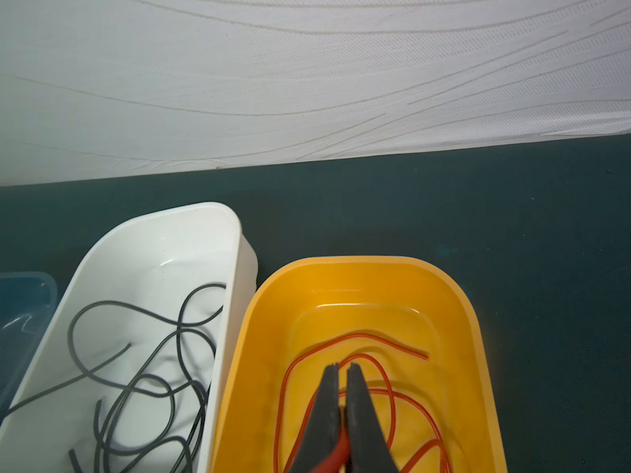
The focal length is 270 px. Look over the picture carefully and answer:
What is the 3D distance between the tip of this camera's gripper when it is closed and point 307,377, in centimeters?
15.0

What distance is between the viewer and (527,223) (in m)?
0.25

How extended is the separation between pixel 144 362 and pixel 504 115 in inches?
18.68

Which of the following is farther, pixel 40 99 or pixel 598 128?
pixel 40 99

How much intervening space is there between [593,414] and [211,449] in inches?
10.10

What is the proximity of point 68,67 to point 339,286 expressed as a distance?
0.39 meters

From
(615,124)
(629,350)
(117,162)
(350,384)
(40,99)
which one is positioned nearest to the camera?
(350,384)

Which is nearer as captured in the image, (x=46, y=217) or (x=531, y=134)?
(x=531, y=134)

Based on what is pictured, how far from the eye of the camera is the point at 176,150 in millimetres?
414

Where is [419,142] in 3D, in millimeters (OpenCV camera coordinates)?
(146, -122, 351)

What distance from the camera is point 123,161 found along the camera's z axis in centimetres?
44.6

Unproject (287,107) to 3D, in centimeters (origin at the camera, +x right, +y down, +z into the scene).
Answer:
(-3.3, -15.2, 33.1)

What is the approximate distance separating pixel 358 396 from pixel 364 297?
16.9 centimetres

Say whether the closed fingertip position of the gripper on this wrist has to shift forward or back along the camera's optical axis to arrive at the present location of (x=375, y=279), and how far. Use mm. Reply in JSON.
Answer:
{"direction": "forward", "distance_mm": 121}

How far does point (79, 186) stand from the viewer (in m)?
0.47

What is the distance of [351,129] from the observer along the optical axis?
346 millimetres

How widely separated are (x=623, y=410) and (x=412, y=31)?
0.34 metres

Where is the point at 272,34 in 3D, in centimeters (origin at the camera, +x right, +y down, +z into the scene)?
(-4.2, -19.1, 26.5)

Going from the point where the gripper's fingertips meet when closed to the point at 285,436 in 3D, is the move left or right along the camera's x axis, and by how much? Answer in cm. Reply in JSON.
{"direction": "left", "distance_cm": 3.1}

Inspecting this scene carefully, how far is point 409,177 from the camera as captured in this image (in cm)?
31.4

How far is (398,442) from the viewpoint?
0.19m

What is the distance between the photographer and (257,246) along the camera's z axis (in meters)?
0.32

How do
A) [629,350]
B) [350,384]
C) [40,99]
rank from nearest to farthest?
[350,384] → [629,350] → [40,99]

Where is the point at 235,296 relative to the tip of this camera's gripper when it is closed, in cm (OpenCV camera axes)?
(-7.1, -0.3, 12.4)

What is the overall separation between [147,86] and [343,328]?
1.136ft

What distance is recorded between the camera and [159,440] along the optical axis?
23.6 centimetres

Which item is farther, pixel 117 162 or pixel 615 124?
pixel 117 162
